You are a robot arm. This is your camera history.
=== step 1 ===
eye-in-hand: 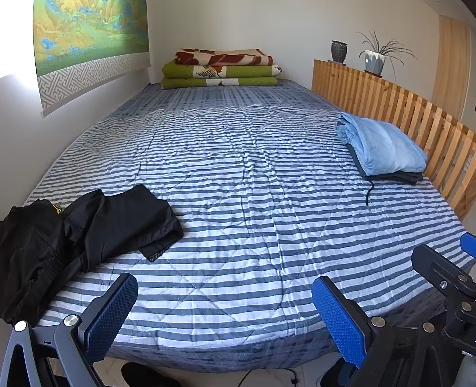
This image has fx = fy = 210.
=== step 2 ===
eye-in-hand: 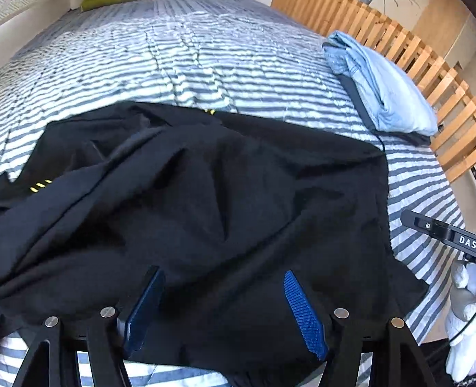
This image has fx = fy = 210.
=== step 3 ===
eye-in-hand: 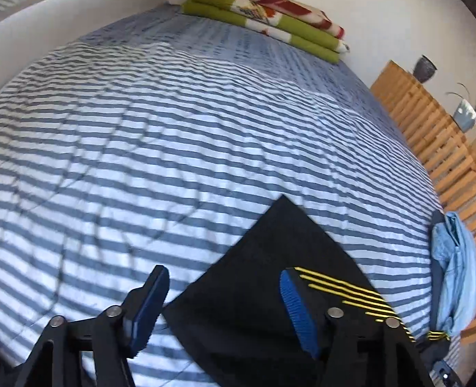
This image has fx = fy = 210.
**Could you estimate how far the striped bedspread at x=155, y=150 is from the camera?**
21.6 cm

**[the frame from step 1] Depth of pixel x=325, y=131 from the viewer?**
77.2 cm

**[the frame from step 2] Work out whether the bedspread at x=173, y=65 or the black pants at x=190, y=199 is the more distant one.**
the bedspread

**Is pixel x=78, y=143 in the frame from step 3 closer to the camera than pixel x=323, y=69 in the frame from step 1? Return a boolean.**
true

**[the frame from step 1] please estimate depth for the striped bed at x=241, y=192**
46.1 cm

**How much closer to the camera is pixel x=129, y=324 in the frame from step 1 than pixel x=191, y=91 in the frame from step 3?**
6.9 cm

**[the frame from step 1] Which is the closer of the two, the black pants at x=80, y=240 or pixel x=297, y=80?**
the black pants at x=80, y=240

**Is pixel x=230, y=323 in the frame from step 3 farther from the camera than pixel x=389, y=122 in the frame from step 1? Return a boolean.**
false

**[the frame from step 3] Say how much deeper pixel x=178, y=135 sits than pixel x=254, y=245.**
4.3 cm

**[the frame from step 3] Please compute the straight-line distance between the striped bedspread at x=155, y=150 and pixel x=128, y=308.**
18.1 cm

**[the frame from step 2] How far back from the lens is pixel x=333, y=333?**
6.0 cm

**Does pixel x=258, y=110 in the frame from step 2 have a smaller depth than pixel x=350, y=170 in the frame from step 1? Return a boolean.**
true

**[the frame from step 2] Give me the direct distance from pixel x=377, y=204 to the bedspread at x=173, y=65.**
34.8 cm

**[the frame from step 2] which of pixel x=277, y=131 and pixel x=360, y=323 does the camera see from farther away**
pixel x=277, y=131

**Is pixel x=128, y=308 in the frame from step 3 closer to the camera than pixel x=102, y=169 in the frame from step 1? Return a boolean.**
true

